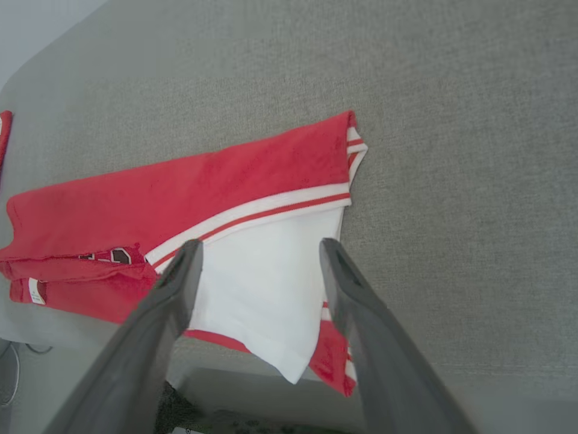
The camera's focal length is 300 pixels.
Operator: Depth of pixel (268, 79) from the viewer, in inches? Just the number.
Robot: 8.8
Operator: Pick the farther one: pixel (393, 222) or pixel (169, 317).
Robot: pixel (393, 222)
Operator: Along the viewing direction, how far away is pixel (165, 337), in inches? Just the number.
Robot: 2.8
Operator: Pixel (540, 182) to pixel (268, 79), how far, in inches? Just the number.
Robot: 7.2
Operator: Measure the straight-line distance from pixel (484, 181) to pixel (169, 317). [inches] Just the number.
Robot: 6.7
Operator: What depth does the camera see pixel (540, 182) at, in inches? Just the number.
Robot: 6.1
Operator: Depth of pixel (484, 181) from the viewer, in inches? Just the number.
Robot: 6.5
Operator: Distance of pixel (543, 283) from the lens, in inches? Just the number.
Robot: 6.0
